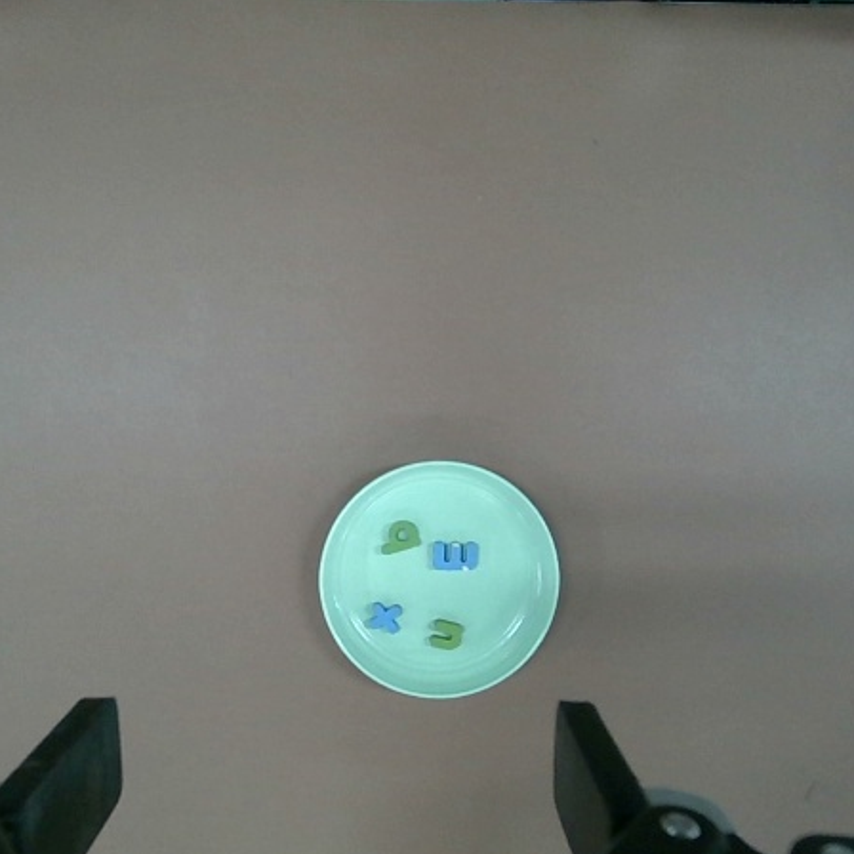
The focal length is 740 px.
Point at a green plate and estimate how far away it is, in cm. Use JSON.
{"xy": [439, 574], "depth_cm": 63.5}
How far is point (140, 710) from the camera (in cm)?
64.2
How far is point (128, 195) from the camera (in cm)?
62.3
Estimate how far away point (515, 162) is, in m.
0.628
